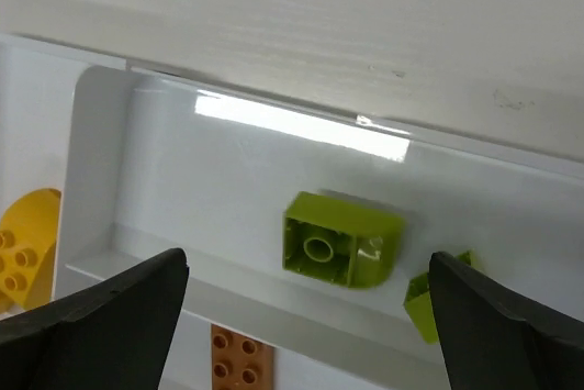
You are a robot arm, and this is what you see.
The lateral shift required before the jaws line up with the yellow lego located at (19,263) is 15 cm to the left.
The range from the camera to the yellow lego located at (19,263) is 21 cm.
